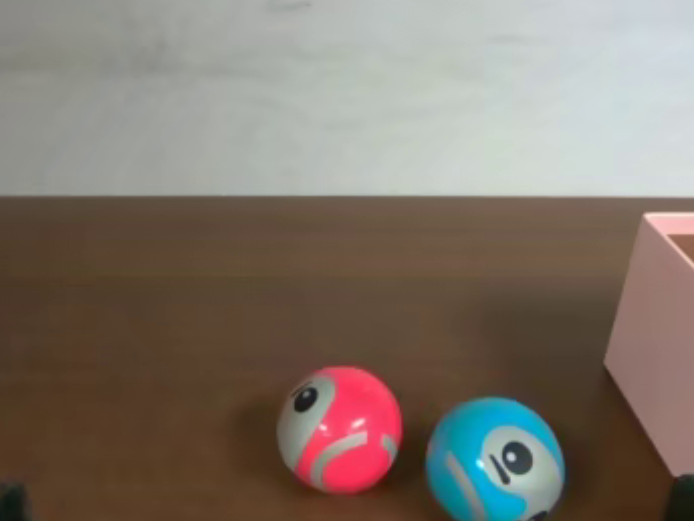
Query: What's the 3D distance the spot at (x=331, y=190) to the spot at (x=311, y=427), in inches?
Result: Approx. 14.7 in.
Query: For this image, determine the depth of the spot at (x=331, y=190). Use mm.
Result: Approx. 630 mm.
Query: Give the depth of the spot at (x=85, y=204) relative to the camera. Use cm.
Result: Approx. 60.8 cm.
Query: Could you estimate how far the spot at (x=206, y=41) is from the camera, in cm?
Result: Approx. 56.3 cm.
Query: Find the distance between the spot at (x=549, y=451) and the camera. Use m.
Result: Approx. 0.269 m.
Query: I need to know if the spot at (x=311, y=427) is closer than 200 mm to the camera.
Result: No.
